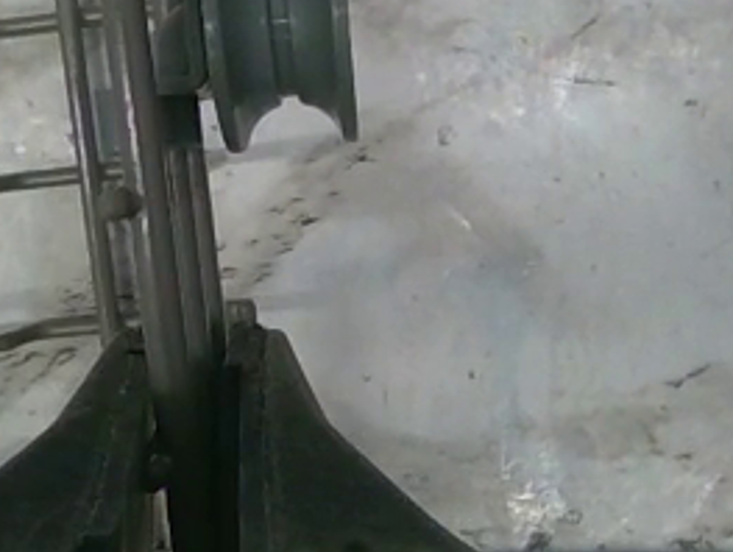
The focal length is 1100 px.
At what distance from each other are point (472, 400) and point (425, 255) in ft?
0.096

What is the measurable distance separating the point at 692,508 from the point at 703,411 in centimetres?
1.9

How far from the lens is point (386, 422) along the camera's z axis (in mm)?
212

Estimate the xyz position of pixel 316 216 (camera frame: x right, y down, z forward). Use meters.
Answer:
(-0.010, -0.011, 0.206)

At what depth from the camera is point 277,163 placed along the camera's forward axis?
0.670ft

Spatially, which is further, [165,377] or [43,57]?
[43,57]

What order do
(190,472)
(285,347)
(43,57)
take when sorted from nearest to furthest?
(190,472) → (285,347) → (43,57)

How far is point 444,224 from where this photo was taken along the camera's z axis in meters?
0.207

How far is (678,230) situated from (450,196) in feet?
0.139

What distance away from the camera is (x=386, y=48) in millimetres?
202

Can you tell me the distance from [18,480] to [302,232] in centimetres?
11.7

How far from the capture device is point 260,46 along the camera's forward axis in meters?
0.116

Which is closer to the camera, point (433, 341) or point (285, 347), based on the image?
point (285, 347)

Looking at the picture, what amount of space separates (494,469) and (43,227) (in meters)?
0.098

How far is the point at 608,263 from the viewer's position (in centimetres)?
20.8

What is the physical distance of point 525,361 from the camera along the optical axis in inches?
8.31

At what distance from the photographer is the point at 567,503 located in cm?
21.5

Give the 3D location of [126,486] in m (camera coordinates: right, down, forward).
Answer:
(-0.020, 0.018, 0.093)

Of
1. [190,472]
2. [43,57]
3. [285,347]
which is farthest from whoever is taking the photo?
[43,57]

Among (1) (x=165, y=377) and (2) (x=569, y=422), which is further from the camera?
(2) (x=569, y=422)

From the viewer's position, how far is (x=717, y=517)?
0.216 metres

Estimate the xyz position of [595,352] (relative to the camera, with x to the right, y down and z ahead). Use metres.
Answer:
(0.042, 0.014, 0.211)
